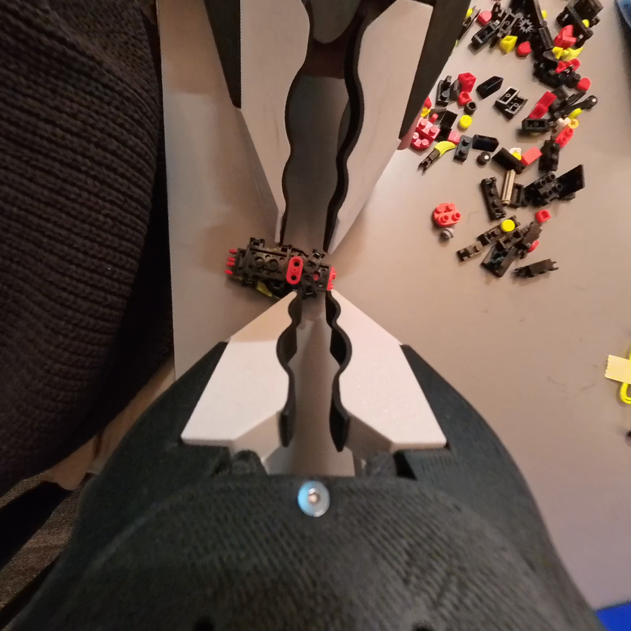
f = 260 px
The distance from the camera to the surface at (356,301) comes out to 17 centimetres.
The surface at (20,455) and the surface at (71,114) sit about 16 centimetres from each other.
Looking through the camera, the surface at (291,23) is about 9 centimetres away.
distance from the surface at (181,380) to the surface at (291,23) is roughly 13 centimetres
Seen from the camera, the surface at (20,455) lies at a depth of 13 centimetres.
